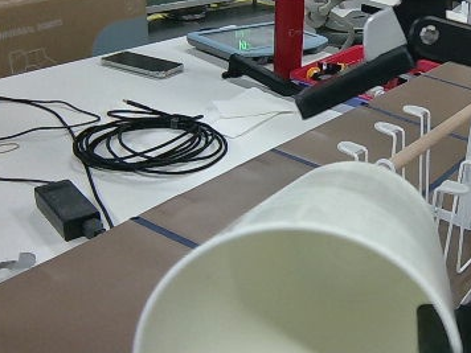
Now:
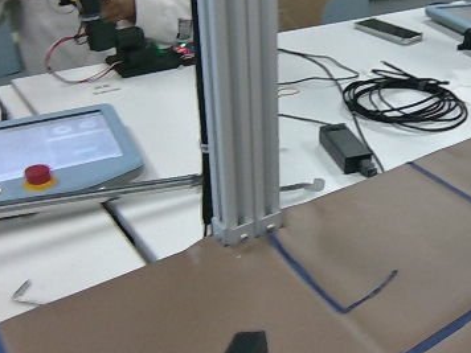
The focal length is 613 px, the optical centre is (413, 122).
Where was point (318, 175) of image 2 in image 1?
[28, 248]
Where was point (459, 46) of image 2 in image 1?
[224, 75]
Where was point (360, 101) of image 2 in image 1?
[95, 149]
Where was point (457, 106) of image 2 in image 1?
[214, 141]
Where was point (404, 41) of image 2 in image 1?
[161, 74]
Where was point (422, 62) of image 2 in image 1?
[179, 96]
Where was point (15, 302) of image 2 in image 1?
out of view
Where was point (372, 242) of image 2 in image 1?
[68, 327]
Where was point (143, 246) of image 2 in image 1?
out of view
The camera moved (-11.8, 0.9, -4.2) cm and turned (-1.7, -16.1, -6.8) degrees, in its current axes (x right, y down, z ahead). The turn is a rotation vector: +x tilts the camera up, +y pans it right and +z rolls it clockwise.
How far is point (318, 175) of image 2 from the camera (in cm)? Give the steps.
In image 1: (28, 248)
Lens distortion: small
Without the rotation = (28, 248) rotated by (1.7, 16.1, 6.8) degrees = (228, 184)
Disparity in x = 228 - 318 = -90 px
Pixels from centre = 228 - 413 = -185 px
Depth = (focal length · move right - pixels from centre · move ahead) / disparity = (613 · (-11.8) - (-185) · (-4.2)) / (-90) = (-7233.4 - 777) / (-90) = -8010.4 / (-90) = 89.0 cm
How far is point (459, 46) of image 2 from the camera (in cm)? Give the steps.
In image 1: (224, 75)
Lens distortion: small
Without the rotation = (224, 75) rotated by (1.7, 16.1, 6.8) degrees = (409, 48)
Disparity in x = 409 - 459 = -50 px
Pixels from centre = 409 - 413 = -4 px
Depth = (focal length · move right - pixels from centre · move ahead) / disparity = (613 · (-11.8) - (-4) · (-4.2)) / (-50) = (-7233.4 - 16.8) / (-50) = -7250.2 / (-50) = 145.0 cm
